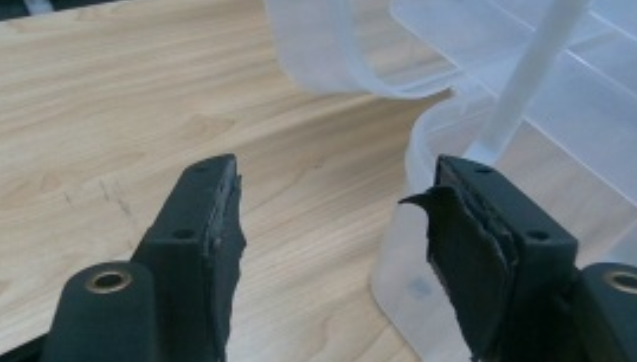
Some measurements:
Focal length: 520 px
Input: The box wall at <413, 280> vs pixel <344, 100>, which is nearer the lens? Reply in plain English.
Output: The box wall at <413, 280>, by the look of it.
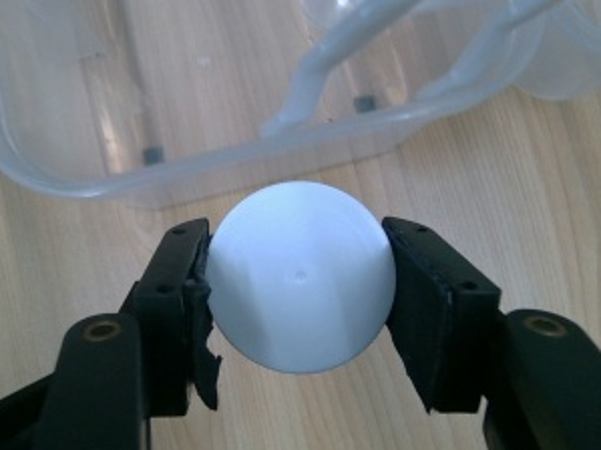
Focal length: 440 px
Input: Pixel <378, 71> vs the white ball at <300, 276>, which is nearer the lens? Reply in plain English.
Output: The white ball at <300, 276>, by the look of it.
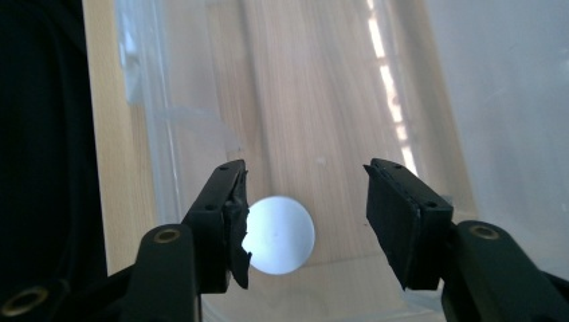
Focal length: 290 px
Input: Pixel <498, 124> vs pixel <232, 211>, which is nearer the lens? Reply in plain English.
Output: Pixel <232, 211>, by the look of it.
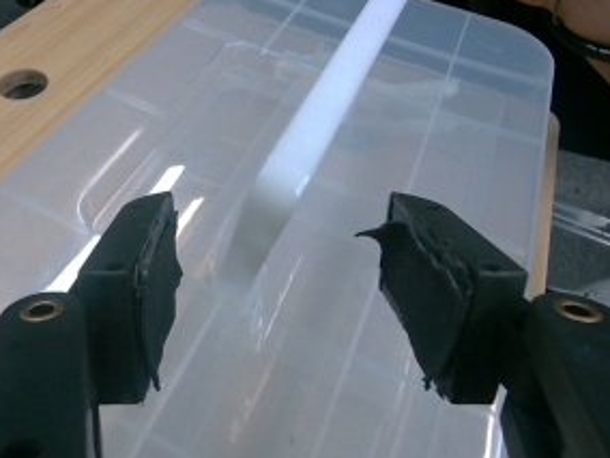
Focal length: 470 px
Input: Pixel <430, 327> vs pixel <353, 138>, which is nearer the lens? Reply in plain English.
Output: Pixel <430, 327>, by the look of it.
